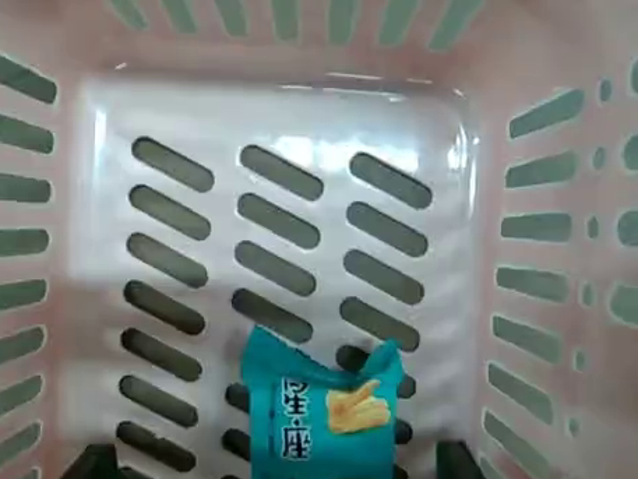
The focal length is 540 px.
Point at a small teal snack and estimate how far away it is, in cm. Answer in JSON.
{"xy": [323, 465], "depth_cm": 17.1}
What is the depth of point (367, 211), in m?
0.205
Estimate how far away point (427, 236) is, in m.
0.205
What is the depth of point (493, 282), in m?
0.190
